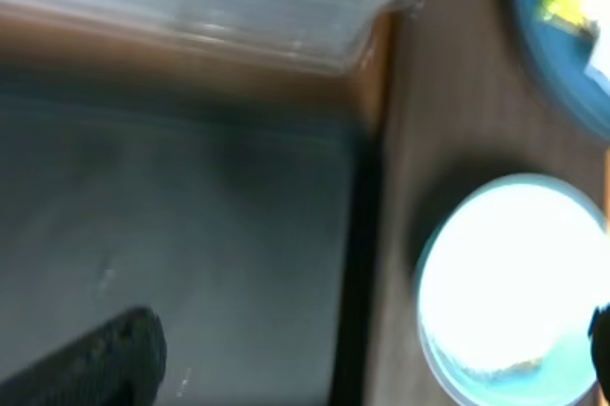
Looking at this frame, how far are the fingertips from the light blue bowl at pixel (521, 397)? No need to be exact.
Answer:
I estimate 9 inches.
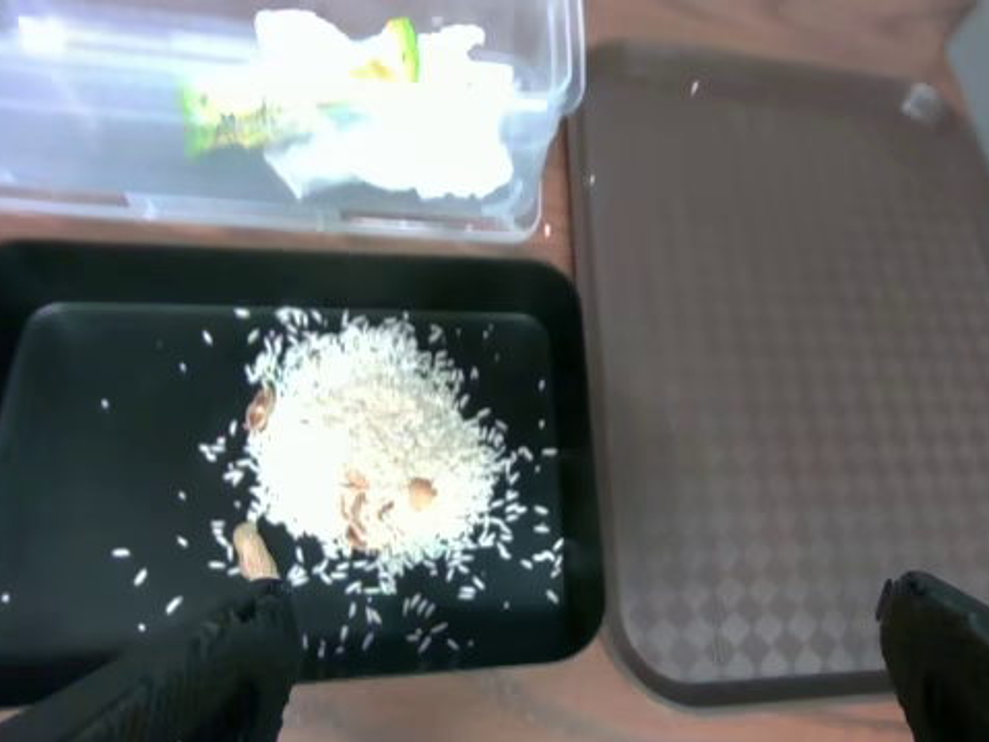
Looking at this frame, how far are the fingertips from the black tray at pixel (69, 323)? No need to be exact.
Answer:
I estimate 13 inches.
